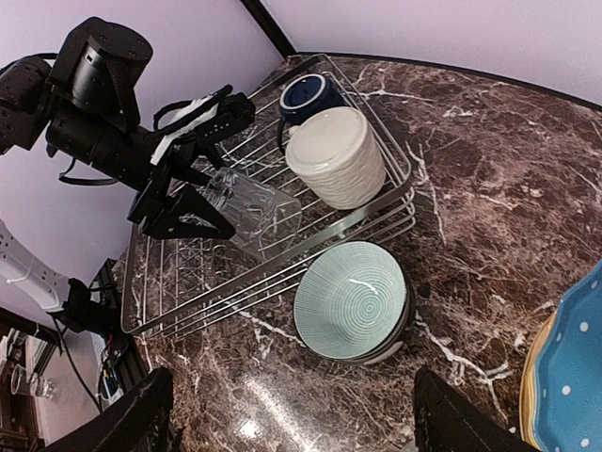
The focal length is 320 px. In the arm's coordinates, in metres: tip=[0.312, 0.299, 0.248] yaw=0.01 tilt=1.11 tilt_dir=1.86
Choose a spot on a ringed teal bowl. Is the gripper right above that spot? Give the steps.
Ringed teal bowl: pixel (352, 292)
Going straight down, the gripper lands at: (415, 400)
Gap right in the picture ≈ -0.043 m
Gap up in the picture ≈ 0.112 m
Picture right, in the arm's axes = (cos(yaw), sin(yaw)) = (cos(0.01), sin(0.01)) = (1.000, 0.010)
Picture up, in the arm's axes = (-sin(yaw), cos(yaw)) = (-0.010, 1.000)
Move = gap right × picture right + gap up × picture up = -0.043 × (1.000, 0.010) + 0.112 × (-0.010, 1.000) = (-0.044, 0.112) m
Target = tip + move = (0.312, 0.299) + (-0.044, 0.112) = (0.268, 0.411) m
Length of the move = √((-0.044)² + 0.112²) = 0.120 m
Lined up (within 0.02 m)? 0.120 ≥ 0.02, so no
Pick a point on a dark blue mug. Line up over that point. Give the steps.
Dark blue mug: pixel (312, 93)
Going straight down, the gripper lands at: (415, 400)
Gap right in the picture ≈ -0.038 m
Gap up in the picture ≈ 0.357 m
Picture right, in the arm's axes = (cos(yaw), sin(yaw)) = (cos(0.01), sin(0.01)) = (1.000, 0.010)
Picture up, in the arm's axes = (-sin(yaw), cos(yaw)) = (-0.010, 1.000)
Move = gap right × picture right + gap up × picture up = -0.038 × (1.000, 0.010) + 0.357 × (-0.010, 1.000) = (-0.042, 0.357) m
Target = tip + move = (0.312, 0.299) + (-0.042, 0.357) = (0.270, 0.656) m
Length of the move = √((-0.042)² + 0.357²) = 0.359 m
Lined up to begin with (within 0.02 m)? 0.359 ≥ 0.02, so no
